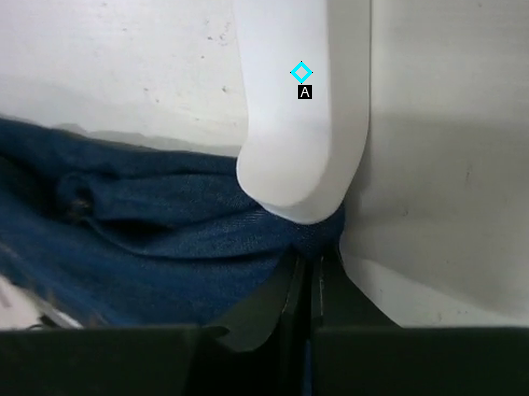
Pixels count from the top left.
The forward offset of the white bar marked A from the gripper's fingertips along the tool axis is 1.1 centimetres.
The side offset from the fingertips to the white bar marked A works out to 0.2 centimetres left.
